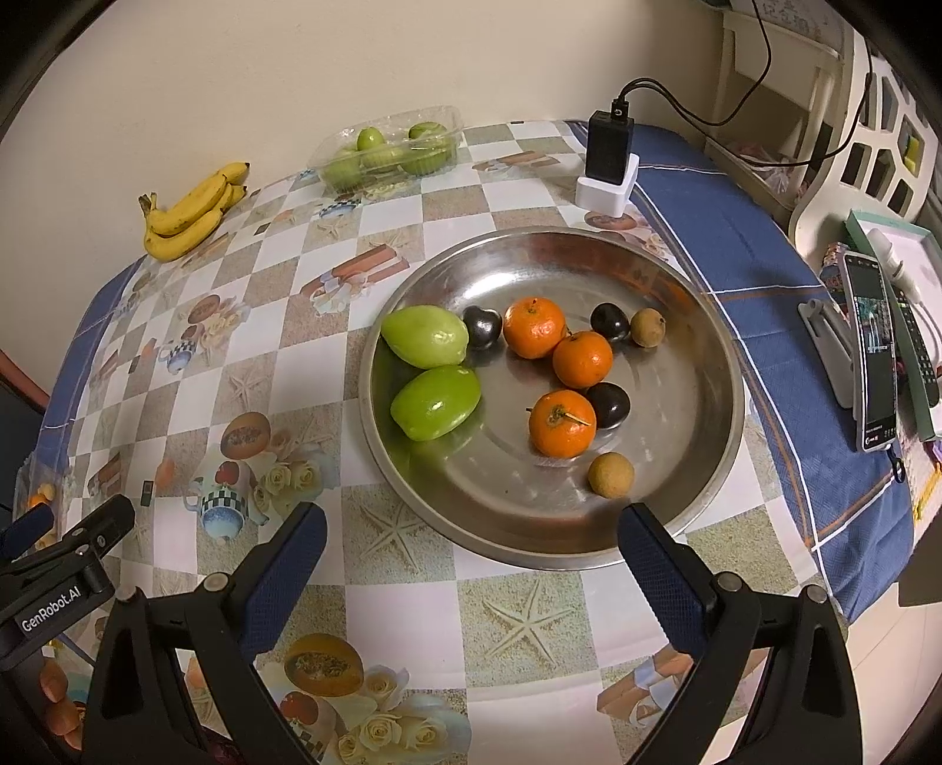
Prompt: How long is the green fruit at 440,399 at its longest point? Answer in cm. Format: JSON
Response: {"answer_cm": 5.1}

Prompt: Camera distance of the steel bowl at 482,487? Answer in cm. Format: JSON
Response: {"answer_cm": 19.9}

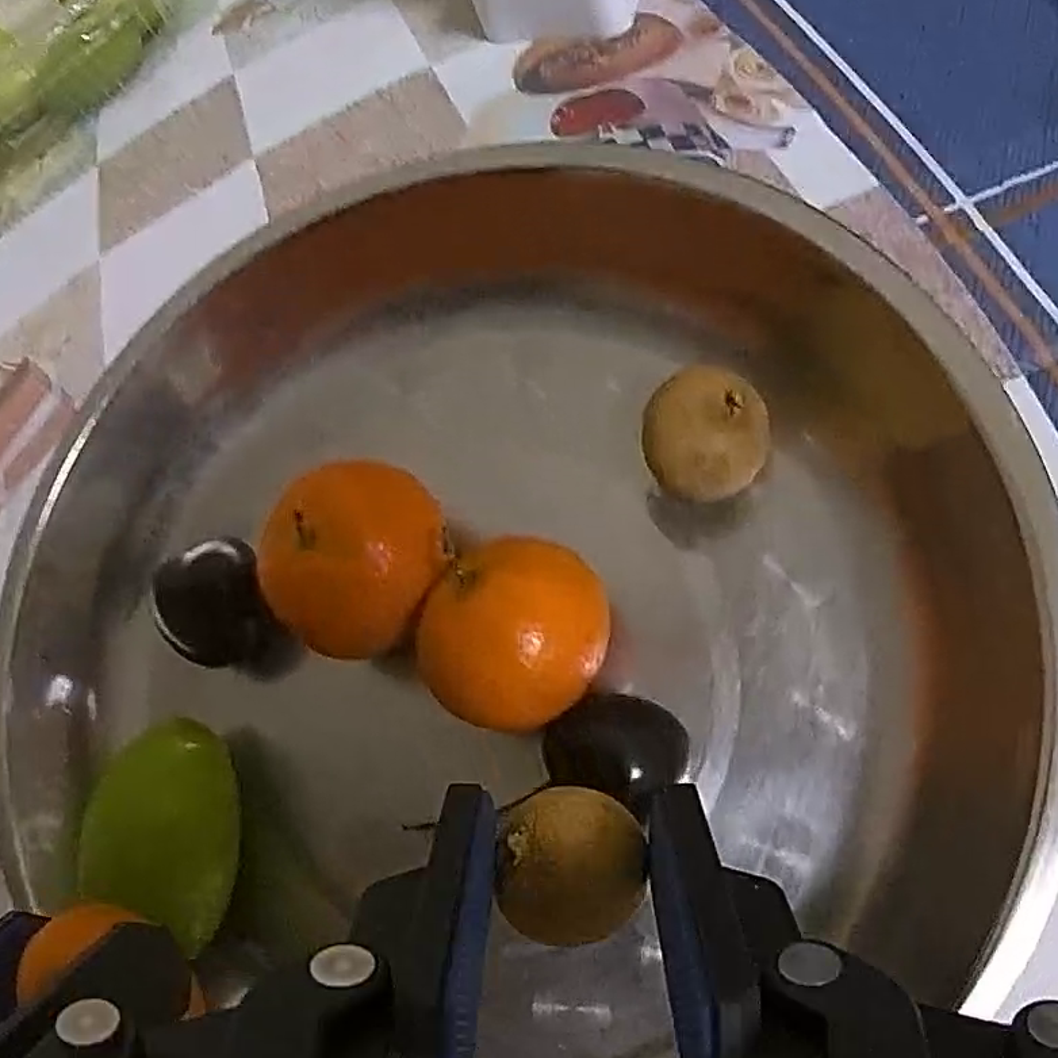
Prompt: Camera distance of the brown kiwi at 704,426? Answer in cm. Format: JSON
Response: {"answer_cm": 15.0}

